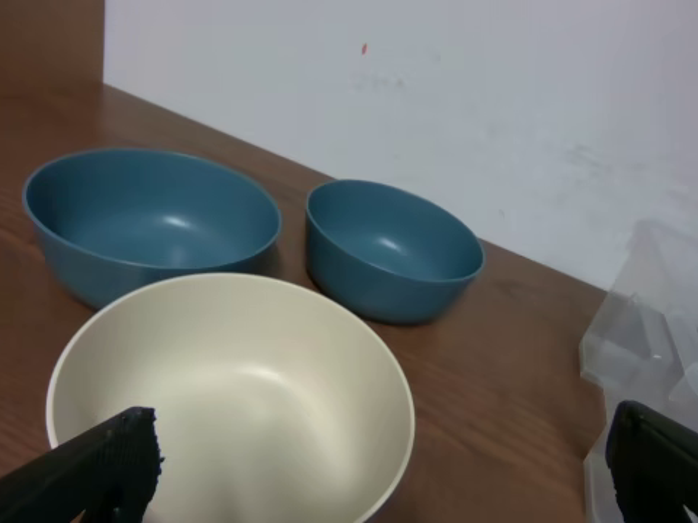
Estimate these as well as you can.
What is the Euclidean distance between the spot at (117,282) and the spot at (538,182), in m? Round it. ~0.48 meters
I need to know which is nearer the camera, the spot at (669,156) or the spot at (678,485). The spot at (678,485) is the nearer one.
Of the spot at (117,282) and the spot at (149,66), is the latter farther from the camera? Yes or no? Yes.
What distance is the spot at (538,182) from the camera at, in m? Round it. The depth is 0.57 meters.
